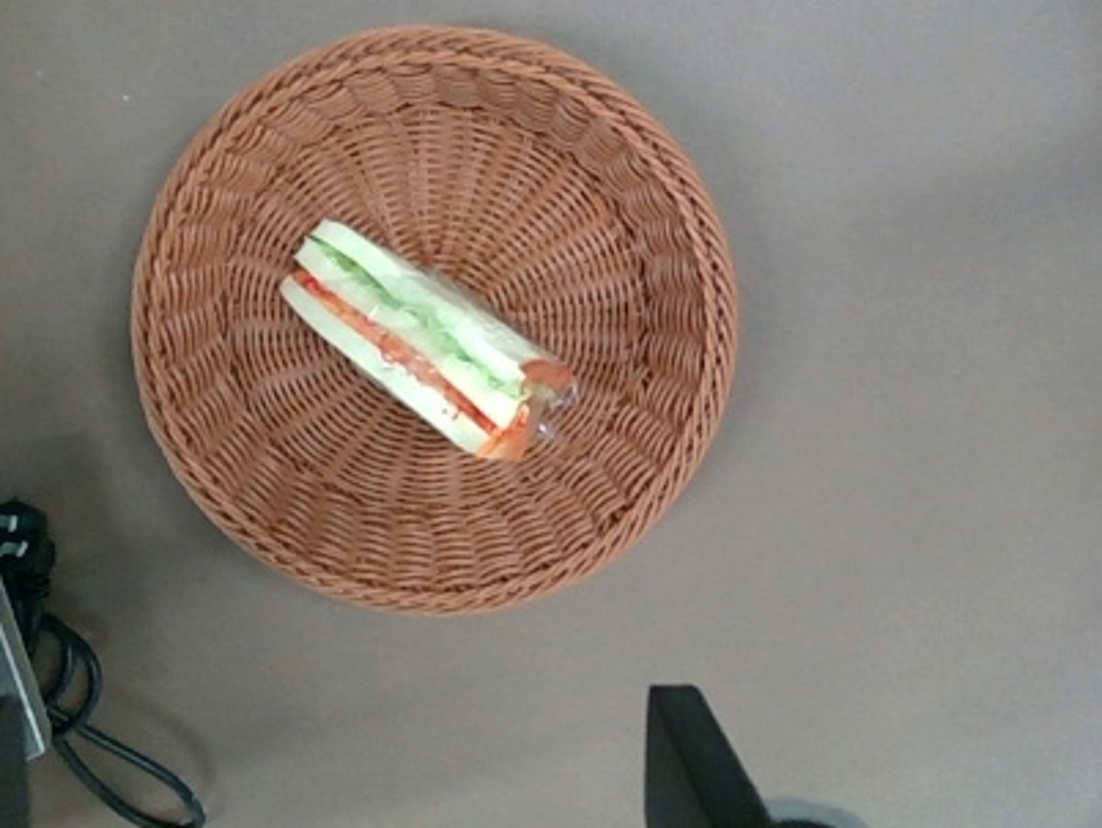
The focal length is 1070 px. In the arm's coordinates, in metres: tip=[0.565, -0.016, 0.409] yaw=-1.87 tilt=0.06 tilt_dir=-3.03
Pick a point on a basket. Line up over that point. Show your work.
Basket: at (231, 448)
Spot straight below the gripper: (432, 307)
Error right in the picture: about -0.105 m
Error up in the picture: about -0.083 m
Picture right, in the arm's axes = (cos(yaw), sin(yaw)) = (cos(-1.87), sin(-1.87)) = (-0.295, -0.956)
Picture up, in the arm's axes = (-sin(yaw), cos(yaw)) = (0.956, -0.295)
Move = error right * picture right + error up * picture up = -0.105 * (-0.295, -0.956) + (-0.083) * (0.956, -0.295) = (-0.048, 0.125) m
Goal = tip + move = (0.565, -0.016) + (-0.048, 0.125) = (0.517, 0.109) m
Distance to move = sqrt((-0.048)^2 + 0.125^2) = 0.134 m
Lined up already (within 0.02 m)? 0.134 >= 0.02, so no
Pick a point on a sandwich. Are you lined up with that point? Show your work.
Sandwich: at (426, 344)
Spot straight below the gripper: (432, 307)
Error right in the picture: about -0.003 m
Error up in the picture: about -0.015 m
Picture right, in the arm's axes = (cos(yaw), sin(yaw)) = (cos(-1.87), sin(-1.87)) = (-0.295, -0.956)
Picture up, in the arm's axes = (-sin(yaw), cos(yaw)) = (0.956, -0.295)
Move = error right * picture right + error up * picture up = -0.003 * (-0.295, -0.956) + (-0.015) * (0.956, -0.295) = (-0.013, 0.007) m
Goal = tip + move = (0.565, -0.016) + (-0.013, 0.007) = (0.552, -0.009) m
Distance to move = sqrt((-0.013)^2 + 0.007^2) = 0.015 m
Lined up (within 0.02 m)? 0.015 < 0.02, so yes
